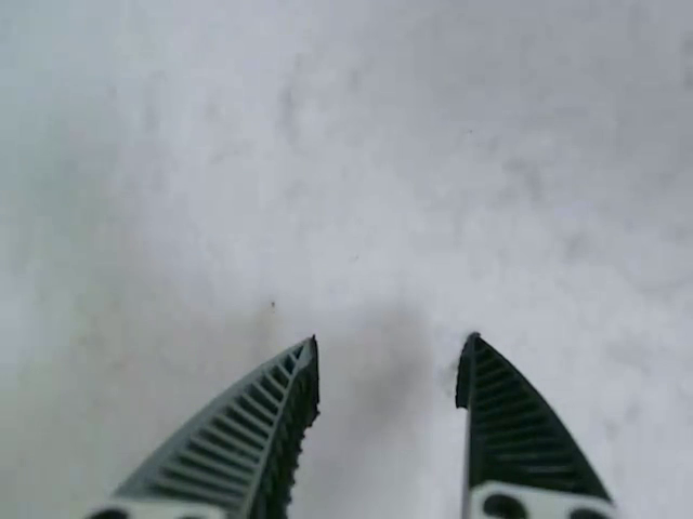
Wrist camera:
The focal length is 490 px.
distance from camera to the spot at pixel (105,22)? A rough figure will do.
8in
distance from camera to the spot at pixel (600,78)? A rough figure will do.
7in
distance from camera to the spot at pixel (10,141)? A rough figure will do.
8in
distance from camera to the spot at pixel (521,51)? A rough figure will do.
7in
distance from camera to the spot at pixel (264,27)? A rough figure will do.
8in
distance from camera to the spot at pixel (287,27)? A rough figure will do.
8in
